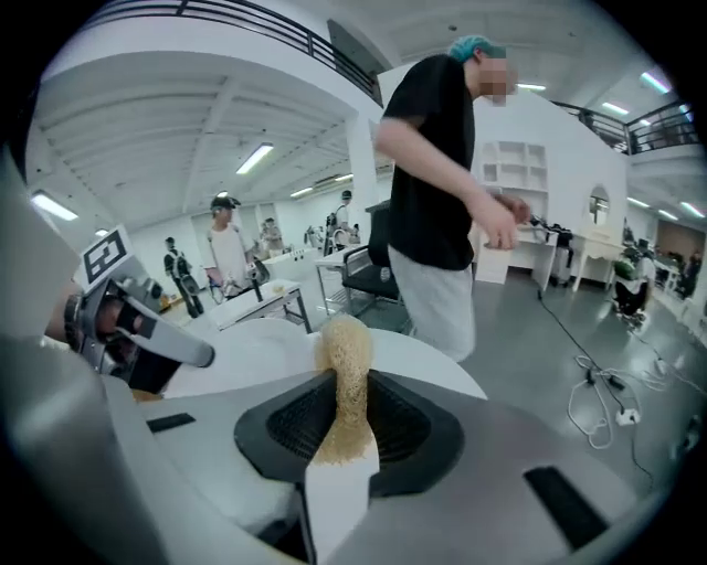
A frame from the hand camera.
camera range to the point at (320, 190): 460 cm
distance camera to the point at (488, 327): 119 cm
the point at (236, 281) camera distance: 134 cm
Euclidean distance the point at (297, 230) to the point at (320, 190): 143 cm
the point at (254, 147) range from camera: 214 cm
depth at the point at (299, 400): 7 cm
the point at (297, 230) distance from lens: 496 cm
